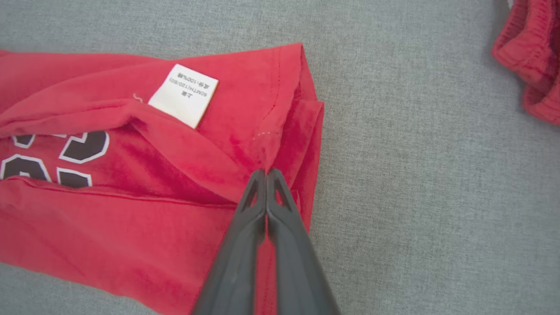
What's the range from the camera to the spot at 96,138?
[A] 5.8 in
[B] 1.6 in
[C] 0.8 in
[D] 3.0 in
=> A
The spot at 359,262 — depth?
[A] 1.2 in
[B] 2.5 in
[C] 5.3 in
[D] 0.6 in
=> C
Check whether the distance from the camera to the spot at 195,239 exceeds 4 in.
[A] Yes
[B] No
=> A
Please tell me the depth of the spot at 520,189 as seen from the camera.
[A] 5.5 in
[B] 3.3 in
=> A
The spot at 63,284 — depth?
[A] 5.6 in
[B] 9.0 in
[C] 3.6 in
=> A
